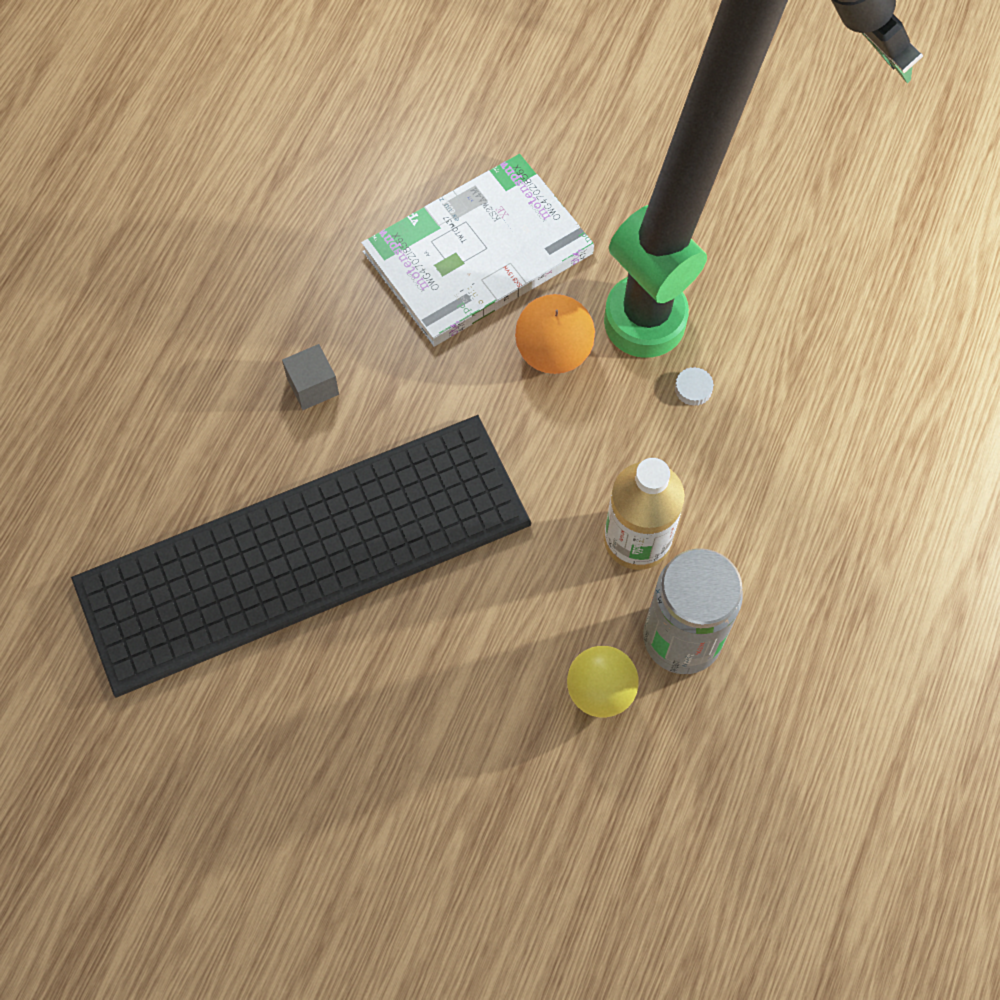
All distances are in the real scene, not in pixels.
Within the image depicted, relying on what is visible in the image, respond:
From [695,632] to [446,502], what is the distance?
11.98 inches

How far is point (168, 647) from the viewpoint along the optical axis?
1.467 m

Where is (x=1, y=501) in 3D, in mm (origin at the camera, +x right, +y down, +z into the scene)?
(-499, 2, 1544)

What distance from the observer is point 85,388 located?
1.594 m

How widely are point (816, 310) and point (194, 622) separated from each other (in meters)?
0.723

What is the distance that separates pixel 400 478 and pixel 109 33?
666 mm

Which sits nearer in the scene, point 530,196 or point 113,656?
point 113,656

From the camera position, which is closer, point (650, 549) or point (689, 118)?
point (689, 118)

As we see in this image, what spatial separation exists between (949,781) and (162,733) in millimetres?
739

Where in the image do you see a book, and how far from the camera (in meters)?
(477,249), 1.642 meters

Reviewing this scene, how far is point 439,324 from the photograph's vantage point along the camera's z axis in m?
1.606

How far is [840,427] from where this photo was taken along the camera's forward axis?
158.3 cm

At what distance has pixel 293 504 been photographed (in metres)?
1.526

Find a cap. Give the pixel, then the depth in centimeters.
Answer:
(694, 386), 158.7 centimeters

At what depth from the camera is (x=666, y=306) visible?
1.558 metres

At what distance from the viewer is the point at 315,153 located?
1.711 metres

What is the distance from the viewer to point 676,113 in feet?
5.695

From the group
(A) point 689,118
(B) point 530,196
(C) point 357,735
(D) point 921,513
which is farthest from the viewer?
(B) point 530,196

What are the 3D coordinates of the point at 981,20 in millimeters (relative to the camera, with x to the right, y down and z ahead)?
(560, -557, 1791)
